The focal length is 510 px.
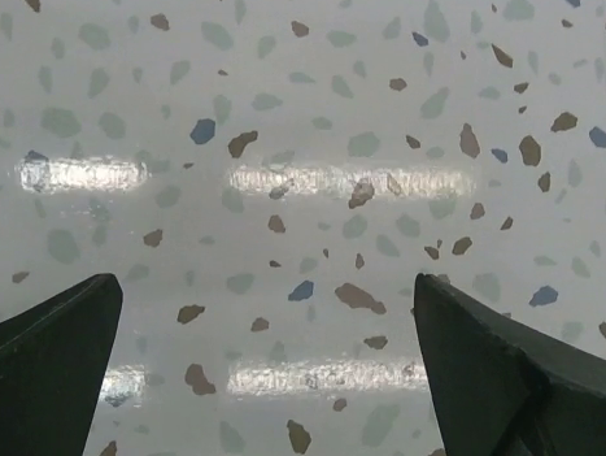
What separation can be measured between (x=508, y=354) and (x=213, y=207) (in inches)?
8.17

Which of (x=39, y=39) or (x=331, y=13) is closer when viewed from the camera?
(x=39, y=39)

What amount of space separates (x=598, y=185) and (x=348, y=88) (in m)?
0.17

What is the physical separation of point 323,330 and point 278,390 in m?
0.04

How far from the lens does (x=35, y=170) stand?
0.26 metres

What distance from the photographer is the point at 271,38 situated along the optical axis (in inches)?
11.14

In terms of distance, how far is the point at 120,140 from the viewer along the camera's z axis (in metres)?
0.27

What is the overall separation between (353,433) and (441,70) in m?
0.22

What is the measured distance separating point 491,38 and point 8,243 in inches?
11.80

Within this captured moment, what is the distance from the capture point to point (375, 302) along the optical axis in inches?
11.42

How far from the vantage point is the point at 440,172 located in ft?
0.98

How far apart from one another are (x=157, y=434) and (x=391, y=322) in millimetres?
140

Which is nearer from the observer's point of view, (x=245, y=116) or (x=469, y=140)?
(x=245, y=116)

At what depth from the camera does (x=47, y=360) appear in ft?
0.34

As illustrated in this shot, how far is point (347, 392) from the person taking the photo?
28.6 centimetres

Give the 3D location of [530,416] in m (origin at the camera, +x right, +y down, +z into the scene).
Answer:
(0.036, 0.029, 0.081)

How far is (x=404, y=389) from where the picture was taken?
0.29 m

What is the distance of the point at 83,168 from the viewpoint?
0.26m

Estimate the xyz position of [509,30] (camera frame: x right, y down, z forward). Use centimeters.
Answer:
(12.8, -12.2, 30.9)

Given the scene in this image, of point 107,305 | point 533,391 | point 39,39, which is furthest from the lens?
point 39,39

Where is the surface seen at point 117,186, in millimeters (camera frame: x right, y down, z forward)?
(-99, -22, 267)

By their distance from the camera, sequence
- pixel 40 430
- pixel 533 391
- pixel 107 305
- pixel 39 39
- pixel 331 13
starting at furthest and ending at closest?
pixel 331 13
pixel 39 39
pixel 107 305
pixel 40 430
pixel 533 391

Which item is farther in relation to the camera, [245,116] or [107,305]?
[245,116]
